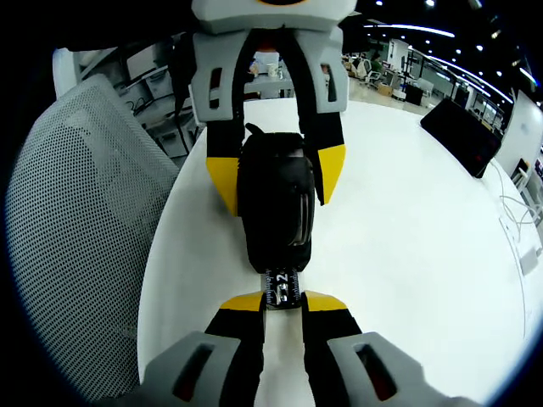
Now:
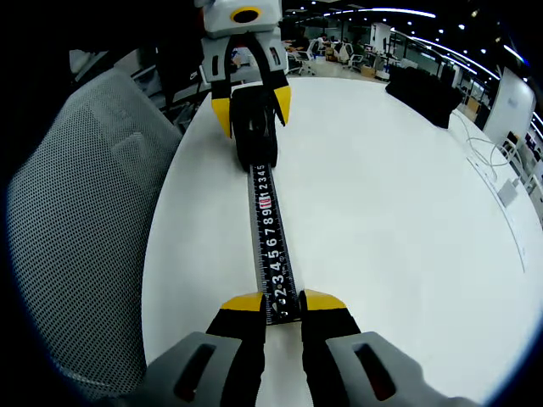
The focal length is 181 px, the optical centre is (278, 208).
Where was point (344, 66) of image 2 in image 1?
[360, 82]
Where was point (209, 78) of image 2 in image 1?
[202, 112]
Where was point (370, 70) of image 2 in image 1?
[387, 88]
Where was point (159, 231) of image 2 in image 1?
[147, 325]
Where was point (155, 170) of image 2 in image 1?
[139, 225]
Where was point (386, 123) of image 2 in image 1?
[428, 178]
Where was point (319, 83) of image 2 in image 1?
[349, 109]
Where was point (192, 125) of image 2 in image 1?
[191, 156]
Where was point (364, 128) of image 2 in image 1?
[408, 189]
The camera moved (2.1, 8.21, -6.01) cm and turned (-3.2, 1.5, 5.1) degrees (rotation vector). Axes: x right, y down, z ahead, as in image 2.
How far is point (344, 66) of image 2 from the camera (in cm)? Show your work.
Match in image 1: (360, 82)
Lens distortion: too large to triangulate
Depth: about 321.3 cm
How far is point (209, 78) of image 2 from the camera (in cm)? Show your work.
Match in image 1: (202, 112)
Lens distortion: too large to triangulate
Depth: about 14.8 cm
